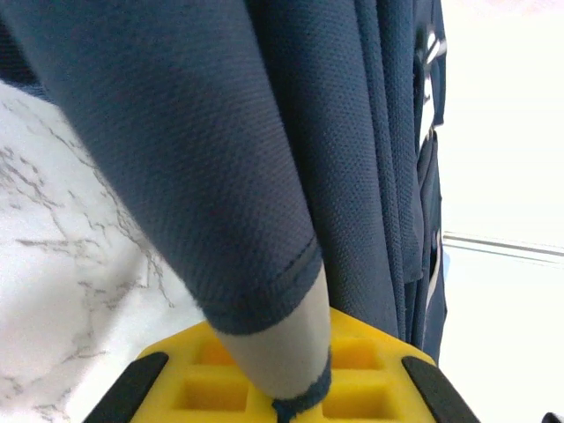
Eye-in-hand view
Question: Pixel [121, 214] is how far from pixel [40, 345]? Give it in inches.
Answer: About 2.3 in

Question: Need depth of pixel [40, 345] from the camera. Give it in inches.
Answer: About 5.1 in

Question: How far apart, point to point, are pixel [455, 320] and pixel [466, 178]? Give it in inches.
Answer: About 11.9 in

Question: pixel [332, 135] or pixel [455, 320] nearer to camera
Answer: Pixel [332, 135]

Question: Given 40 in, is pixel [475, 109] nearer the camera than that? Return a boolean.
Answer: True

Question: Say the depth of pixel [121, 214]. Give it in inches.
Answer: About 5.9 in

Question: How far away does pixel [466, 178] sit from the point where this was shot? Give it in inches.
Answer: About 26.4 in

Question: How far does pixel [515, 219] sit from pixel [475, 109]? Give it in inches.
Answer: About 11.4 in

